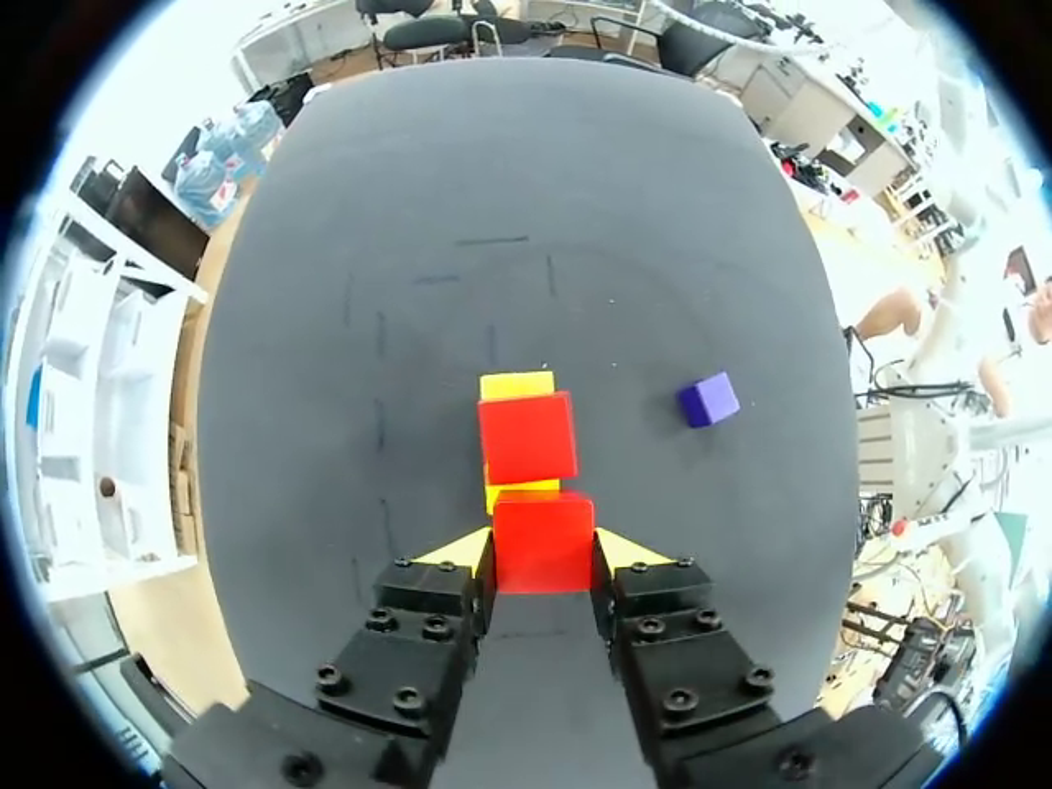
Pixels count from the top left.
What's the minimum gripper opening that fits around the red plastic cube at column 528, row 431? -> 3.1 cm
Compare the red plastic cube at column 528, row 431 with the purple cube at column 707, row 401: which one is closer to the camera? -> the red plastic cube
